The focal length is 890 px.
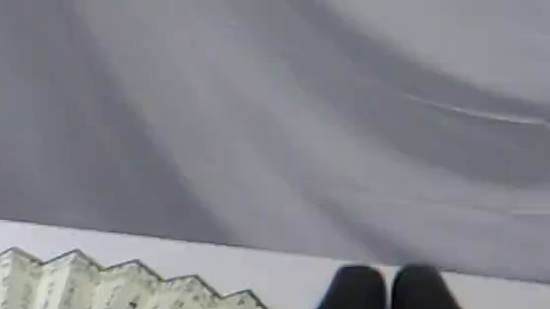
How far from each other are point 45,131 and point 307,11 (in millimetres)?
501

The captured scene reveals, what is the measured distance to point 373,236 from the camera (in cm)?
167.6

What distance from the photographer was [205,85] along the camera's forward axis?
1.583 meters

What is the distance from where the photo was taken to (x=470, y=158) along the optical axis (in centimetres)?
162.4

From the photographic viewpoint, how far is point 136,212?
1.675 metres

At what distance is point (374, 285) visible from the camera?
109 millimetres

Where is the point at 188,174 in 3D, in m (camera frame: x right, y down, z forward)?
(-0.154, 0.034, 1.644)

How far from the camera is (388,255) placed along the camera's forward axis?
5.535 feet

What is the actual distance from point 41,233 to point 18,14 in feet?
2.410

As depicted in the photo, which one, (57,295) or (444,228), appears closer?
(57,295)

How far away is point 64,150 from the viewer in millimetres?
1635

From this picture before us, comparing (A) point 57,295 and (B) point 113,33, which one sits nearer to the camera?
(A) point 57,295

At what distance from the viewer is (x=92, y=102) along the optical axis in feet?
5.243

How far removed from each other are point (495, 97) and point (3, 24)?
2.774 feet

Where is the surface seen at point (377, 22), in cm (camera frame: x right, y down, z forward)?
(17.7, -23.0, 154.2)

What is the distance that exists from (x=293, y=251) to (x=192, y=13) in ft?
1.568

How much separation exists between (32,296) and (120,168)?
2.811 feet

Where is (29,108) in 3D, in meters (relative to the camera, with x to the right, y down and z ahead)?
(-0.414, -0.081, 1.604)

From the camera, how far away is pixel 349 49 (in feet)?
5.124

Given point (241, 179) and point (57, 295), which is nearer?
point (57, 295)

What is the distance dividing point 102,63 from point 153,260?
0.759 m
